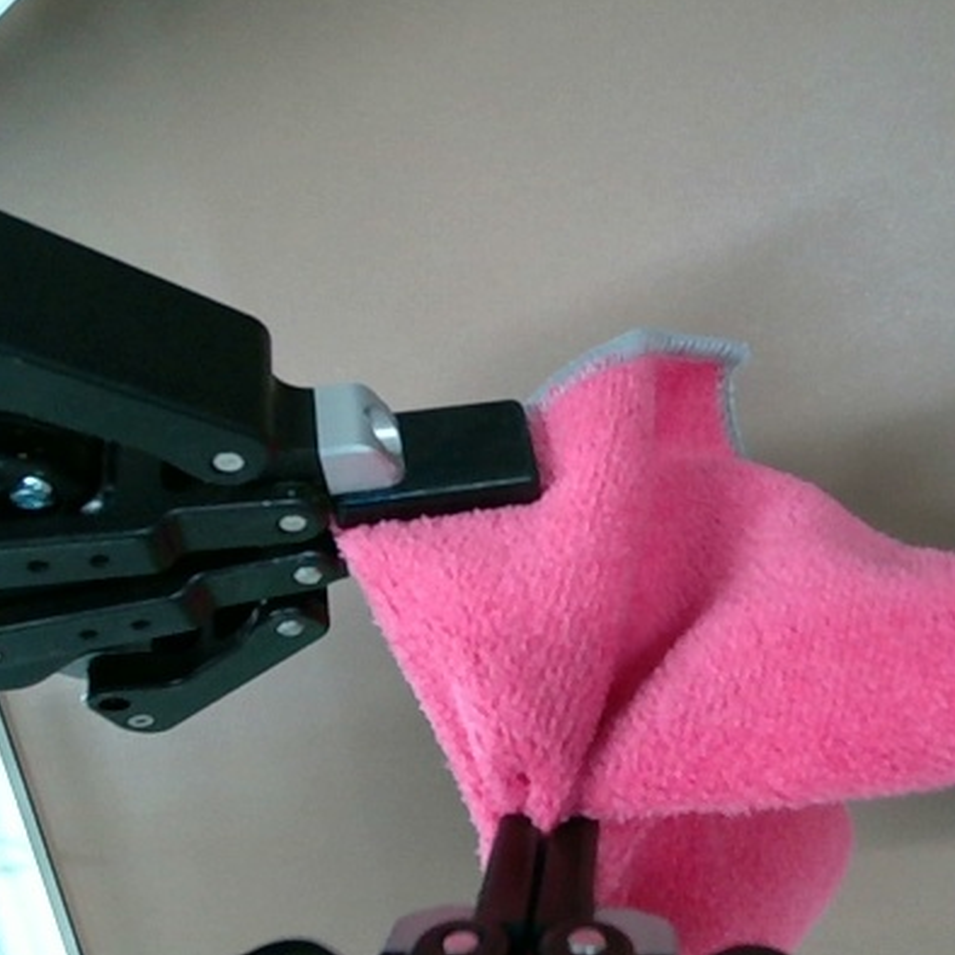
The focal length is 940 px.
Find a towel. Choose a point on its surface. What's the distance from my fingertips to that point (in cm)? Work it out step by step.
Where the fingertips would meet: pixel (552, 873), depth ≈ 16.4 cm
Towel: pixel (675, 650), depth ≈ 16.4 cm
Ahead = object depth - fingertip depth = 16.4 - 16.4 = 0.0 cm
Right of the fingertips ≈ 2.1 cm
Down from the fingertips ≈ -3.9 cm
Total distance = √(ahead² + right² + down²) = √(0.0² + 2.1² + (-3.9)²) = 4.4 cm
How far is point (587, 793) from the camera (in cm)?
14.7
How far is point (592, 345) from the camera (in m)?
0.441
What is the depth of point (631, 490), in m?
0.181
